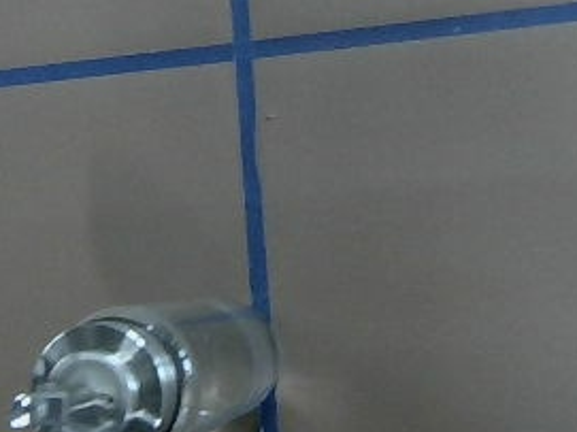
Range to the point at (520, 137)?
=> Estimated at 492 millimeters.
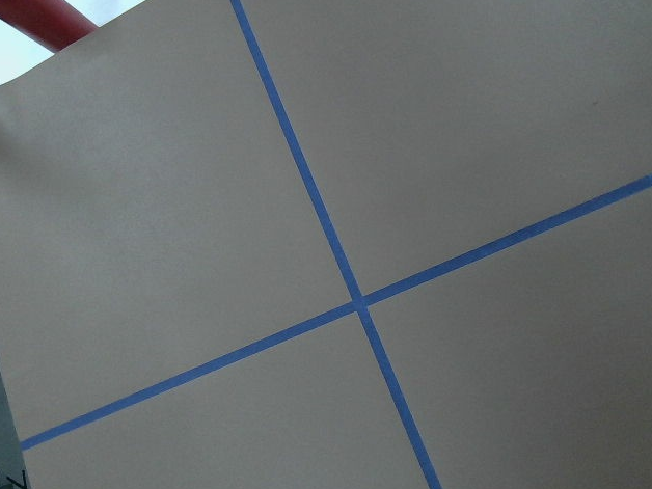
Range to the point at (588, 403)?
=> Estimated at 393 millimeters.
